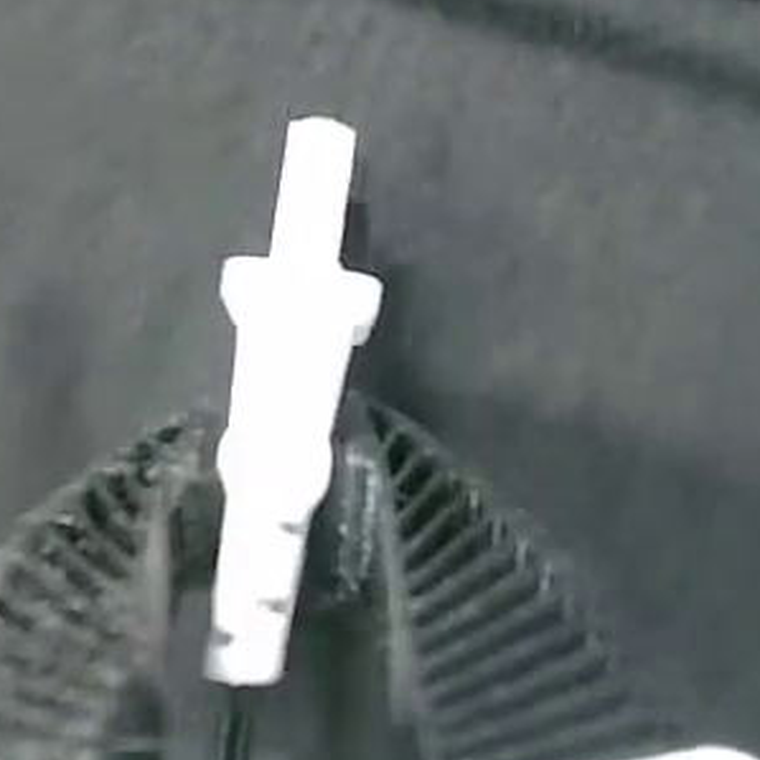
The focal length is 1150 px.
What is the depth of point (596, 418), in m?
0.125
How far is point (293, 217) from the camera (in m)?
0.117
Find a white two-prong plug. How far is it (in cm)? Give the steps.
Location: (283, 362)
Edges: (286, 656), (308, 118)
Apparent size = √((308 − 286)² + (656 − 118)²) = 538 px
Actual size ≈ 5.6 cm
Depth = focal length × actual size ÷ apparent size = 1150 × 5.6 ÷ 538 = 12.0 cm
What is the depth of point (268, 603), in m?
0.113
